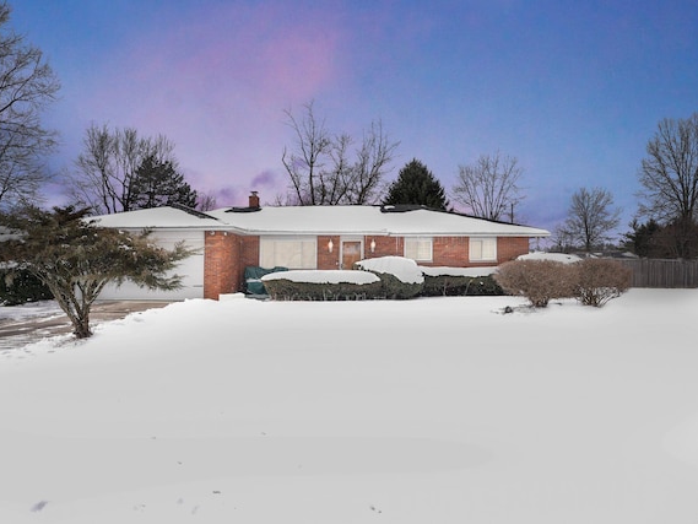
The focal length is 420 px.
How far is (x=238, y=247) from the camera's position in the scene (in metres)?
17.5

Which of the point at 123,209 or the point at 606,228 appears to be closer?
the point at 123,209

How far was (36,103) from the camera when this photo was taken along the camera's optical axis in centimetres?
1501

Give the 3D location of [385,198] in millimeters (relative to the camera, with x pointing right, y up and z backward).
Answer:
(2790, 4899, -32550)

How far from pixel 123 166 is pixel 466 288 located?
2793 cm

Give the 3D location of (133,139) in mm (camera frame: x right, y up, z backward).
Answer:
(-16428, 9330, -31944)

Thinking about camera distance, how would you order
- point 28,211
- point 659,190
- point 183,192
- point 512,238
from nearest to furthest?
point 28,211 → point 512,238 → point 659,190 → point 183,192

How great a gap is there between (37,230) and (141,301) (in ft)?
27.7

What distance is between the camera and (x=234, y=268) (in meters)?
16.8

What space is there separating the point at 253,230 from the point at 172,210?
333 centimetres

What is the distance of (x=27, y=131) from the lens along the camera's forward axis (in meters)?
14.8

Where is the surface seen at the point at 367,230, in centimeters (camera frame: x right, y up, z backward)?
(76, 135, -1783)

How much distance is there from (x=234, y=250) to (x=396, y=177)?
18.9 metres

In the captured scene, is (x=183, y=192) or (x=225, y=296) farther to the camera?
(x=183, y=192)

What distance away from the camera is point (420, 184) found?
3112 cm

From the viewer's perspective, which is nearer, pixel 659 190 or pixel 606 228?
pixel 659 190

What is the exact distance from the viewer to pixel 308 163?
3204 centimetres

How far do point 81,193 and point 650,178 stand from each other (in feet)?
133

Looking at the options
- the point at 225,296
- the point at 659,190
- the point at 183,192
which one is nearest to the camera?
the point at 225,296

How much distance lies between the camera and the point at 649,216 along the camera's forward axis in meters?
30.3

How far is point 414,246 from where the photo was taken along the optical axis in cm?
1852

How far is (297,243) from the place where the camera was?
18277mm

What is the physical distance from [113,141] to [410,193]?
22.2m
